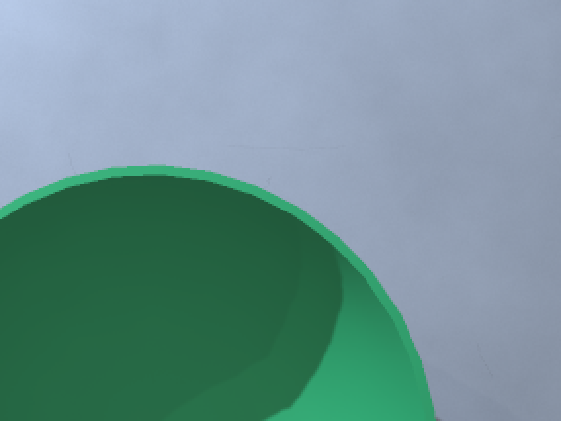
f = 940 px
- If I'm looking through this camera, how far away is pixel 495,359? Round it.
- 0.34 m.
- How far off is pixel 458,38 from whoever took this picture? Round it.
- 0.36 m.
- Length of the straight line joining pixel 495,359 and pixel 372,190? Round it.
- 0.07 m.
